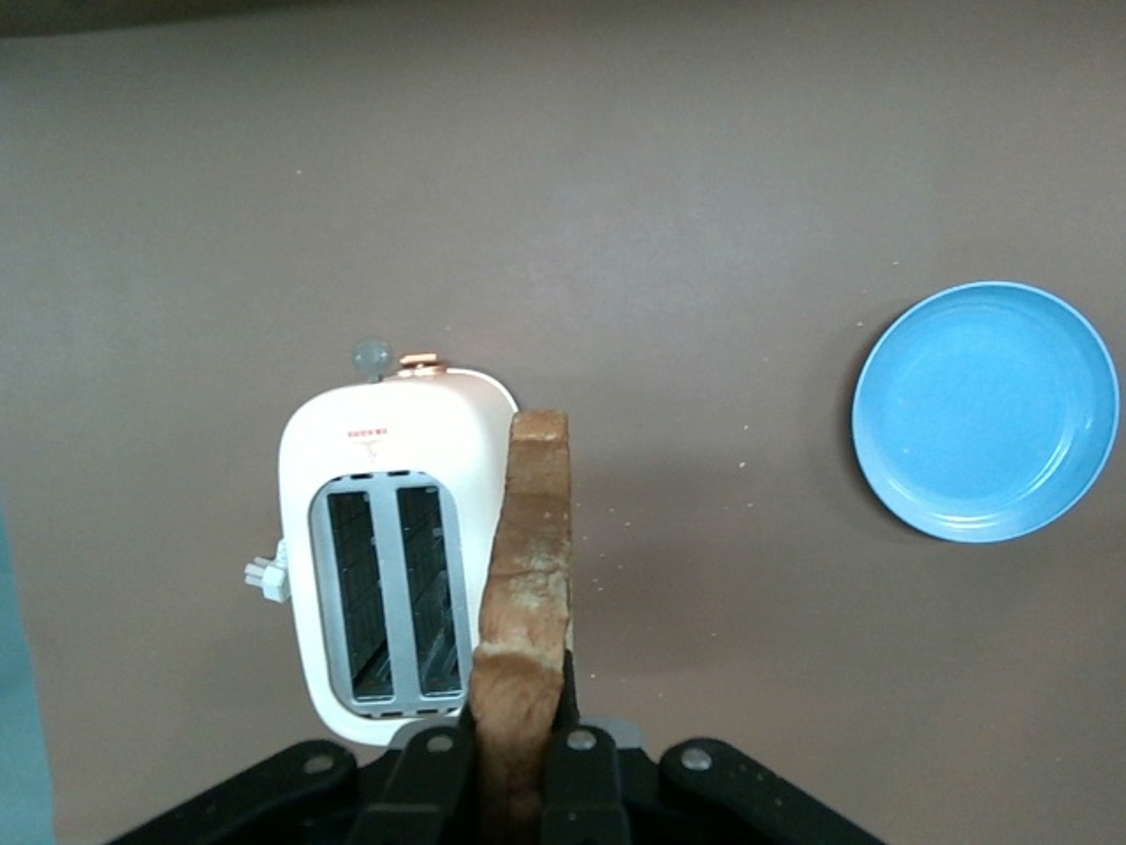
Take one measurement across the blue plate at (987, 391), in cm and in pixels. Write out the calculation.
True size ≈ 19.8 cm
Edge pixels: (985, 282), (985, 541)
Size in pixels = 541 − 282 = 259 px
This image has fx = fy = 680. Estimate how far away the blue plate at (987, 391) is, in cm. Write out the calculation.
Depth = focal length × true size ÷ size in pixels = 680 × 19.8 ÷ 259 = 52.0 cm
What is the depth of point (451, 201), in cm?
53.2
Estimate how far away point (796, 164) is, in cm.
51.9
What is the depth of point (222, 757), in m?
0.59
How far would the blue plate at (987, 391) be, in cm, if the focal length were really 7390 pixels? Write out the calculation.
Depth = focal length × true size ÷ size in pixels = 7390 × 19.8 ÷ 259 = 564.9 cm
